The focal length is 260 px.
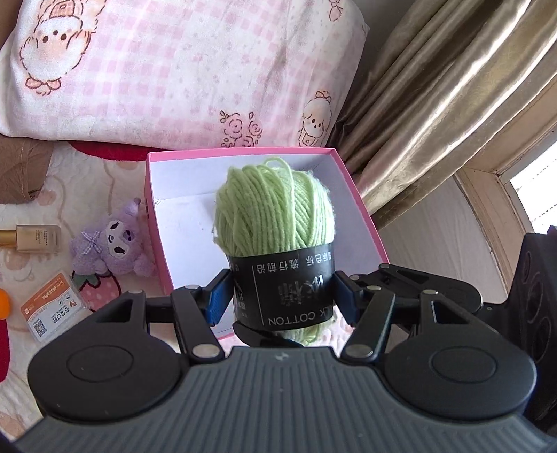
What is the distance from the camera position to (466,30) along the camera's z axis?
0.322m

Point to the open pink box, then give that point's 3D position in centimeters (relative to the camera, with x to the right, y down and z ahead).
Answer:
[362,208], at (12.0, -0.9, 37.1)

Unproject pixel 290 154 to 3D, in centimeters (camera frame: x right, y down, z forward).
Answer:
(1.4, -8.7, 37.2)

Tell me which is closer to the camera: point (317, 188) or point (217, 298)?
point (217, 298)

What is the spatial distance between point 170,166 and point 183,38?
0.589 ft

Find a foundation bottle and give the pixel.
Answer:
(35, 238)

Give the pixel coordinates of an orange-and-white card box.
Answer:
(52, 301)

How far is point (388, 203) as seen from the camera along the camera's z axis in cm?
63.5

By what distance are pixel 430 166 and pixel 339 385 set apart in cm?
56.9

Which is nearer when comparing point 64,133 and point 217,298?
point 217,298

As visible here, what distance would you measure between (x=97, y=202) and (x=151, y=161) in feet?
0.389

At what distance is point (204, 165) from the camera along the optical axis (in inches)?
12.22

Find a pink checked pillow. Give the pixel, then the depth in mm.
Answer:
(181, 70), 298 mm

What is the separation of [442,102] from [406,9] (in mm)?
349

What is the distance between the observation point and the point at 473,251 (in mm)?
548

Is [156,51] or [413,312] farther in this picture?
[156,51]

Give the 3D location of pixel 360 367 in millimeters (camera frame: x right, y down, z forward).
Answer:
(20, 38, 54)

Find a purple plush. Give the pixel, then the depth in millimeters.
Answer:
(111, 244), 253 millimeters

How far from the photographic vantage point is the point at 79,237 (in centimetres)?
24.0

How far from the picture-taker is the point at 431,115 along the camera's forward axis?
37.6 centimetres

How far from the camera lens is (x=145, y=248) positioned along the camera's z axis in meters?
0.281

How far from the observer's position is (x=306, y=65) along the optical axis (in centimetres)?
39.6
